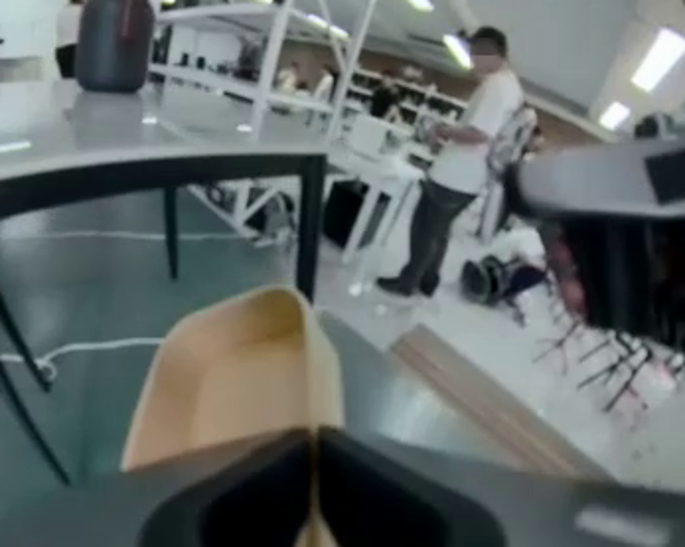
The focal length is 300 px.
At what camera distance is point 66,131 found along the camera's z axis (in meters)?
0.185

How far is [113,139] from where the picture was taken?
19.5cm

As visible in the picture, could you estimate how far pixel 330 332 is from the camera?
1.129 metres

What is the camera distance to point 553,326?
2.684 metres

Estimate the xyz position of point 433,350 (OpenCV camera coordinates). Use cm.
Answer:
(46.4, 38.6, 146.4)

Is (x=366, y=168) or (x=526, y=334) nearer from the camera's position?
(x=366, y=168)

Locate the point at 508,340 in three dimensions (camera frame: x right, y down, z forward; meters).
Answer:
(1.316, 0.517, 2.195)

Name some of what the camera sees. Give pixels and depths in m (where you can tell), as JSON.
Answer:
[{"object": "container", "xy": [229, 388]}, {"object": "dark jar", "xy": [113, 36], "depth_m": 0.312}]

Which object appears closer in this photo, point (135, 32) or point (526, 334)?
point (135, 32)

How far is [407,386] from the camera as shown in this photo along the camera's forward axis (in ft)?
3.416

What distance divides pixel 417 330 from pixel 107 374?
1.403 meters

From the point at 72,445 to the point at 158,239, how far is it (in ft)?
3.149

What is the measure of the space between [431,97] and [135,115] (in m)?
6.367

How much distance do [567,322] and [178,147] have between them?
3752 mm

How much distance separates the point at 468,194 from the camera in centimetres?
156.5

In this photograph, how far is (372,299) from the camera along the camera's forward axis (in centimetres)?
198.3

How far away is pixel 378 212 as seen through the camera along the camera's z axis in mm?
2398

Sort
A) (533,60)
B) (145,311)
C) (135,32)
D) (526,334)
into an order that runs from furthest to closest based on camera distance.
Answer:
(533,60), (526,334), (145,311), (135,32)
